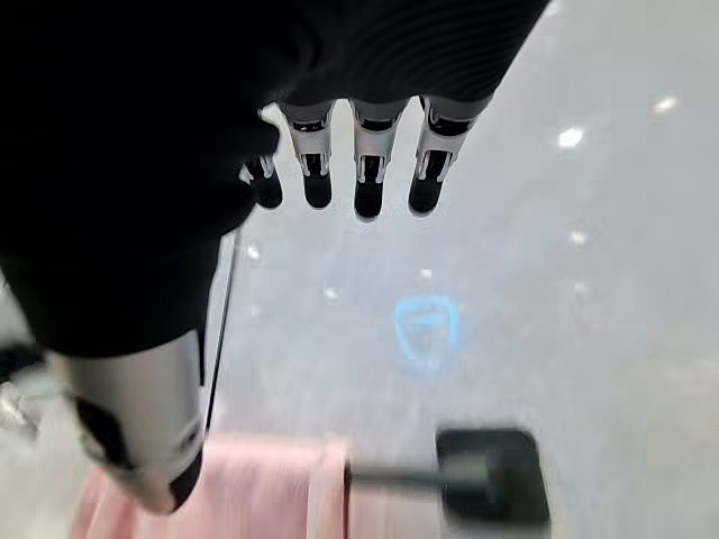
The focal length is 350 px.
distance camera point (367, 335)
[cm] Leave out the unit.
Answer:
35.8
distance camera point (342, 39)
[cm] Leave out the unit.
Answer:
6.9
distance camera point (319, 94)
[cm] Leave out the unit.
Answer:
9.4
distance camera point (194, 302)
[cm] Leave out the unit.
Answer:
6.5
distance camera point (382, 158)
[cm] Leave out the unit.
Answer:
17.0
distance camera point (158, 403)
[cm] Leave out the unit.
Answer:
6.8
